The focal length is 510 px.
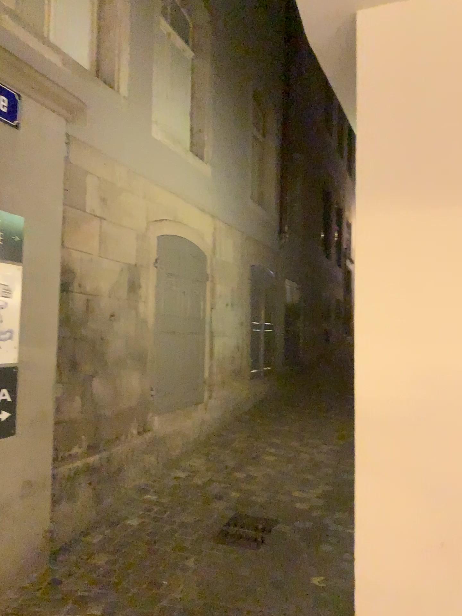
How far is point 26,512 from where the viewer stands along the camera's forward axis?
308 centimetres

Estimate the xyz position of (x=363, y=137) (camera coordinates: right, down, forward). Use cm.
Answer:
(63, -77, 243)

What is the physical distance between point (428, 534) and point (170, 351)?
3.19 metres

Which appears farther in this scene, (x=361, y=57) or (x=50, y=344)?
(x=50, y=344)

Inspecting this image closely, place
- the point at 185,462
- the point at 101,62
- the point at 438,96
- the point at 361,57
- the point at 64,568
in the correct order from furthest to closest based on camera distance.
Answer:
the point at 185,462 → the point at 101,62 → the point at 64,568 → the point at 361,57 → the point at 438,96

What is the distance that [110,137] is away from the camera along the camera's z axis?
160 inches

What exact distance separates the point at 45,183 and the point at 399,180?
2127 mm

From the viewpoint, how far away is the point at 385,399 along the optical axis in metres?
2.25

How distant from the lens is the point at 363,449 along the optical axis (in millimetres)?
2246

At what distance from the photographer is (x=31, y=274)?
3.09 meters

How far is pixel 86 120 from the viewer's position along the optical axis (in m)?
3.75

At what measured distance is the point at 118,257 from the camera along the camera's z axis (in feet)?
13.6

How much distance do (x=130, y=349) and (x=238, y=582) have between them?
6.56ft

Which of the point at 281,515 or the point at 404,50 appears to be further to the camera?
the point at 281,515

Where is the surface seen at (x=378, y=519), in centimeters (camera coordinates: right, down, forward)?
(64, 94, 221)

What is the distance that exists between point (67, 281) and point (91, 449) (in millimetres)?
1267

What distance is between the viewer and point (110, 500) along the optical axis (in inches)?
158

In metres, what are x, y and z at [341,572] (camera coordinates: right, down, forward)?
(0.67, 1.62, 3.07)

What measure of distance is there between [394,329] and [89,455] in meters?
2.52

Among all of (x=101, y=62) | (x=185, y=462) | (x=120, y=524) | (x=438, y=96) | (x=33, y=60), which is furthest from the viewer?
(x=185, y=462)

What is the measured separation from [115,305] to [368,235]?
2.37 m

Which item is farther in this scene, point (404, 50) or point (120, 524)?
point (120, 524)

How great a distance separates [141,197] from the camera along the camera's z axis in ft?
14.8
